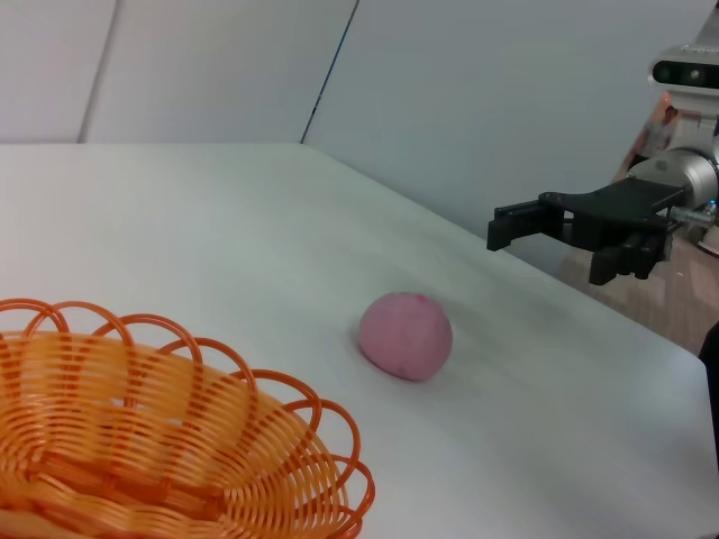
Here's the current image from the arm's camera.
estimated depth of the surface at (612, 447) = 48 centimetres
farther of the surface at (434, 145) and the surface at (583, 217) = the surface at (434, 145)
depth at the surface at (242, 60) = 72 centimetres
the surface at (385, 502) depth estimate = 33 centimetres
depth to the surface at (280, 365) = 40 centimetres
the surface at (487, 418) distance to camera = 44 centimetres
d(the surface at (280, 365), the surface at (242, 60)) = 43 centimetres
